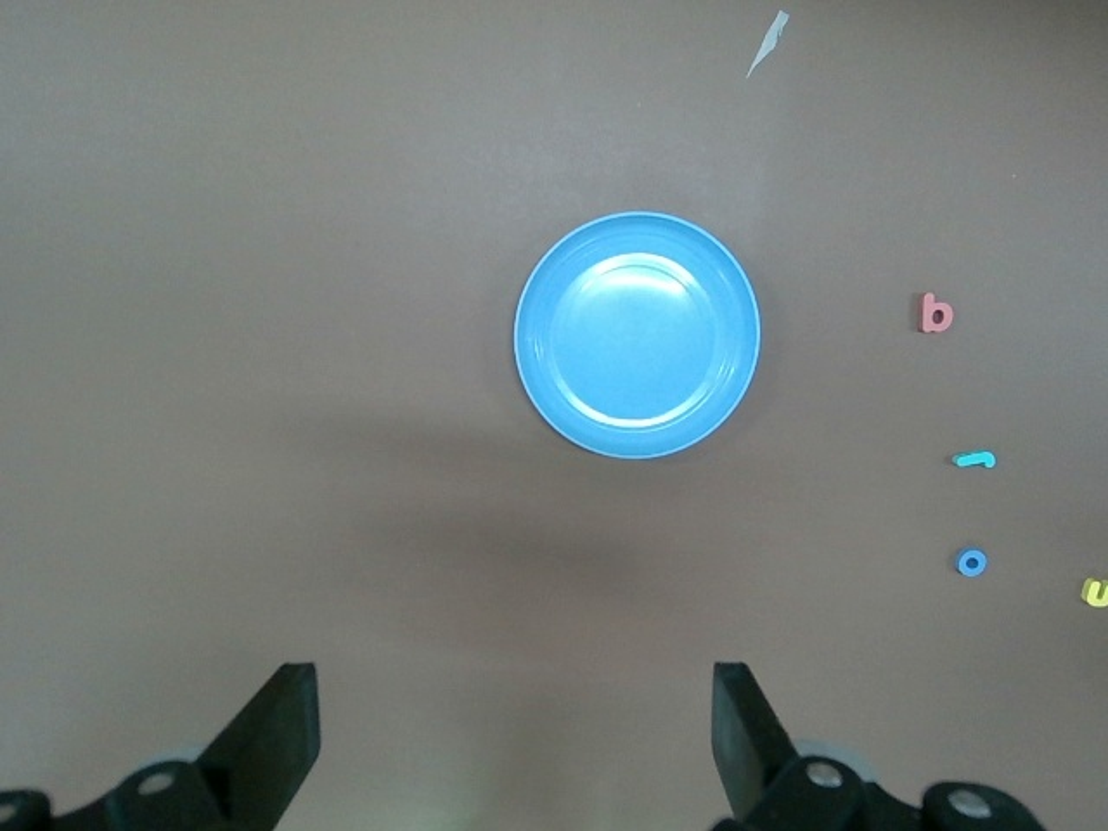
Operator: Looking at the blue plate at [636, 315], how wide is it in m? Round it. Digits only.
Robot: 0.20
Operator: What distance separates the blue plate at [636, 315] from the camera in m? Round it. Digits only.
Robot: 0.55
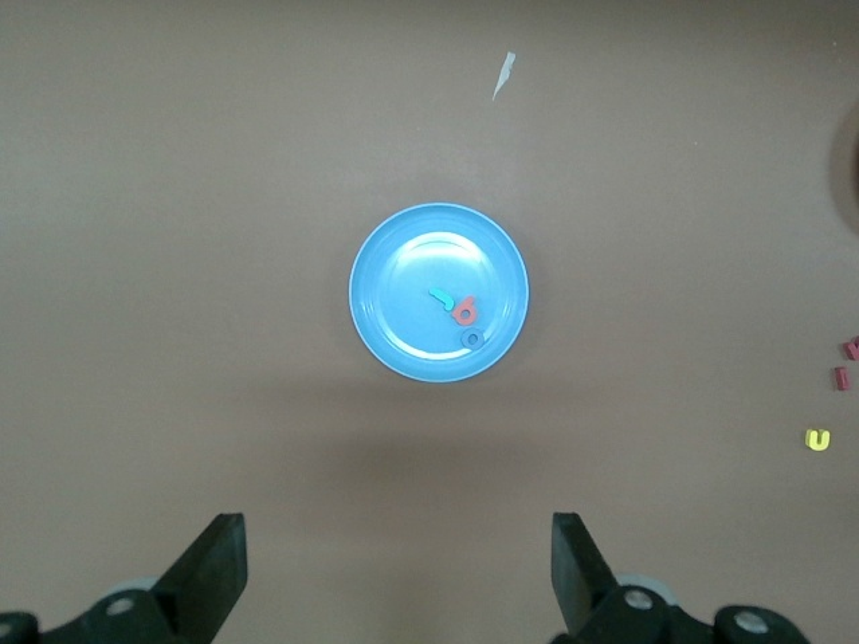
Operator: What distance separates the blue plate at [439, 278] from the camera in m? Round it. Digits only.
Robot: 0.59
